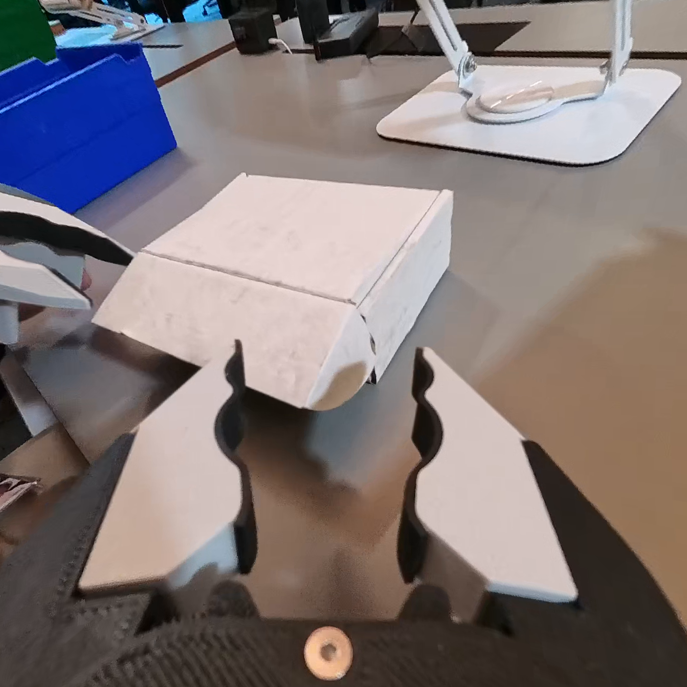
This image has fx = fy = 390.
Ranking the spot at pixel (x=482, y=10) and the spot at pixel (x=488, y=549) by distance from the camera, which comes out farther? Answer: the spot at pixel (x=482, y=10)
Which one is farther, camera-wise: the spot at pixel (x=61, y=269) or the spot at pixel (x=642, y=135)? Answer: the spot at pixel (x=642, y=135)
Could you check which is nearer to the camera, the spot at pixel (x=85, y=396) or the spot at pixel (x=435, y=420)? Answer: the spot at pixel (x=435, y=420)
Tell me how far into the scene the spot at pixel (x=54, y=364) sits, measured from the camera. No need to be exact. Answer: 11 inches
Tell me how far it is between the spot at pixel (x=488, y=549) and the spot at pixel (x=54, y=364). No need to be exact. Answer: 13 inches
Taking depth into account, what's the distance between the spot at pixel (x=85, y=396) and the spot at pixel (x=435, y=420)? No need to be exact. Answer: 10 inches
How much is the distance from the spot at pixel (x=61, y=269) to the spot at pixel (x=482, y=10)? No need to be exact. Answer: 27 inches
